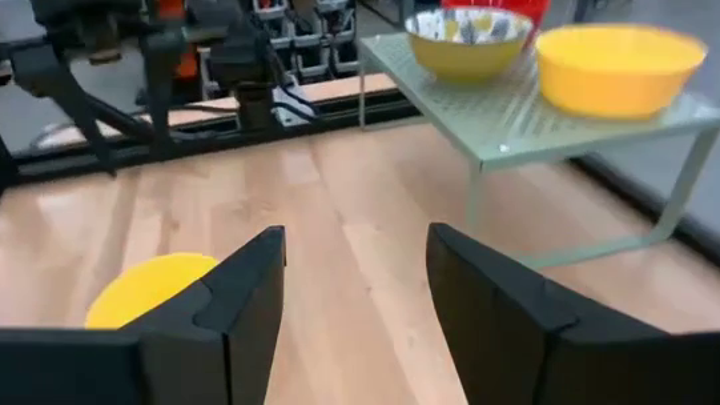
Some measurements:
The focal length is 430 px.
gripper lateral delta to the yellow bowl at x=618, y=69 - right: 22.0 centimetres
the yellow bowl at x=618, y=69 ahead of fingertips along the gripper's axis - 23.0 centimetres
